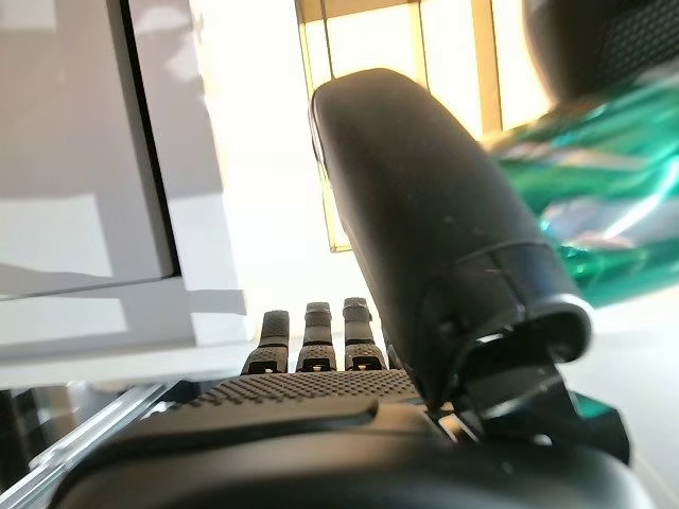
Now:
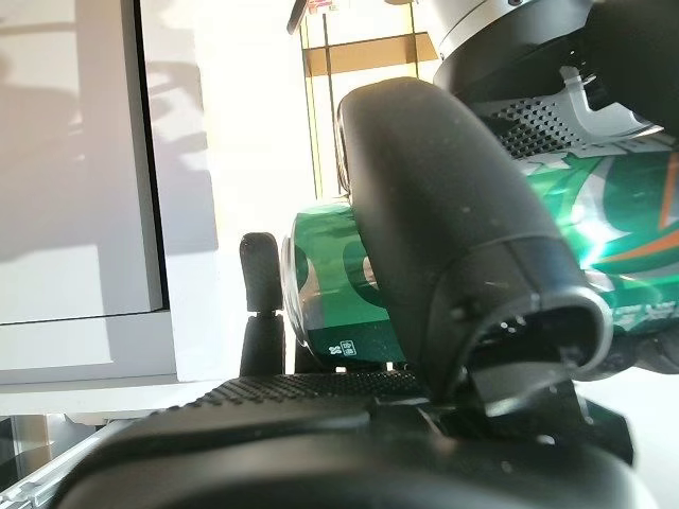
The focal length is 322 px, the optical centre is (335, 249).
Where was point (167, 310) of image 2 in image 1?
[177, 275]
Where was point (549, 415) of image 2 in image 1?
on the gripper
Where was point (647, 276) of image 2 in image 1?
out of view
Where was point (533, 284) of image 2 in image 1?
on the gripper
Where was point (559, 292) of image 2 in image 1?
on the gripper
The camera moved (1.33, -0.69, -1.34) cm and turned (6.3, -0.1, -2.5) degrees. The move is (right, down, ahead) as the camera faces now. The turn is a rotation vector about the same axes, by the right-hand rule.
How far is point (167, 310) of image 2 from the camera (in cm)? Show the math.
Same point in image 1: (177, 275)
Lens distortion: small
With the camera's turn undone = (177, 275) rotated by (-6.3, 0.1, 2.5) degrees = (174, 304)
Disparity in x = 174 - 167 = 7 px, too small to triangulate
Depth: about 25.7 cm
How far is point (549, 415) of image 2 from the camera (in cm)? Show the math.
Same point in image 1: it moves with the camera, so can't triangulate
Depth: about 4.5 cm
